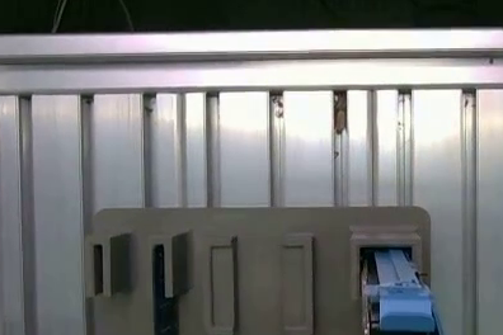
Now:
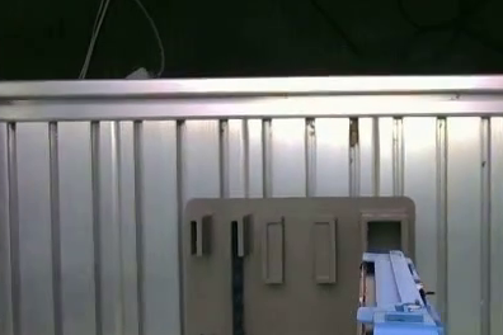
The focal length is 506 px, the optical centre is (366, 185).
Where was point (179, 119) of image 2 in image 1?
[85, 94]
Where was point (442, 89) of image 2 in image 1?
[470, 49]
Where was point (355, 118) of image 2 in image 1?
[342, 91]
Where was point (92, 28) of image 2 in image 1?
[54, 11]
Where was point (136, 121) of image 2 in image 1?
[22, 96]
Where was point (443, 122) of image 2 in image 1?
[471, 98]
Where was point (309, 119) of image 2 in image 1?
[274, 94]
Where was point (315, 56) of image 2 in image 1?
hidden
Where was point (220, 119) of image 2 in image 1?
[144, 94]
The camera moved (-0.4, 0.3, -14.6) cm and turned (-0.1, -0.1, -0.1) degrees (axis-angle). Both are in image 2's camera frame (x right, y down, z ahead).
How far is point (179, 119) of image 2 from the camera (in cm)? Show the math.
Same point in image 1: (85, 94)
Lens distortion: small
Without the rotation = (85, 94) rotated by (0.1, 0.1, 0.1) degrees = (86, 93)
Disparity in x = 86 - 179 = -93 px
Pixels from centre = 86 - 366 = -280 px
Depth = (focal length · move right - pixels from centre · move ahead) / disparity = (506 · (-0.4) - (-280) · (-14.6)) / (-93) = (-202.4 - 4088) / (-93) = -4290.4 / (-93) = 46.1 cm
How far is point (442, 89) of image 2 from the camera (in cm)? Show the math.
Same point in image 1: (470, 49)
Lens distortion: small
Without the rotation = (470, 49) rotated by (0.1, 0.1, 0.1) degrees = (471, 48)
Disparity in y = 48 - 89 = -41 px
Pixels from centre = 48 - 185 = -137 px
Depth = (focal length · move down - pixels from centre · move ahead) / disparity = (506 · 0.3 - (-137) · (-14.6)) / (-41) = (151.8 - 2000.2) / (-41) = -1848.4 / (-41) = 45.1 cm
